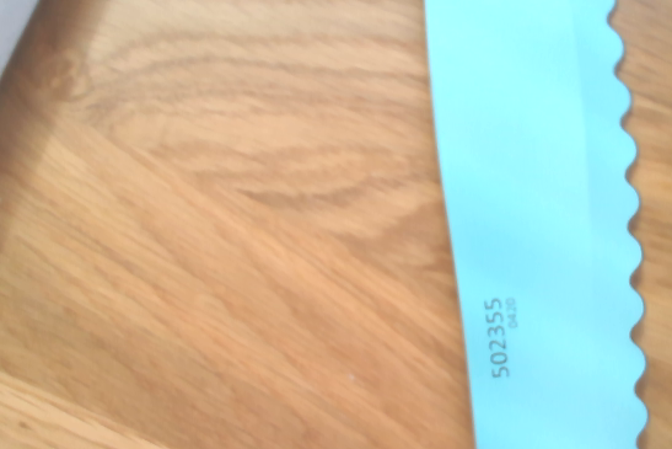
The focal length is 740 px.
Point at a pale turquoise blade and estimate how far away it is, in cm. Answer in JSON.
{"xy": [546, 233], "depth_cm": 13.8}
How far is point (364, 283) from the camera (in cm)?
14.2
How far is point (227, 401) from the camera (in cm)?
14.2
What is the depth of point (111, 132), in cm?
14.2
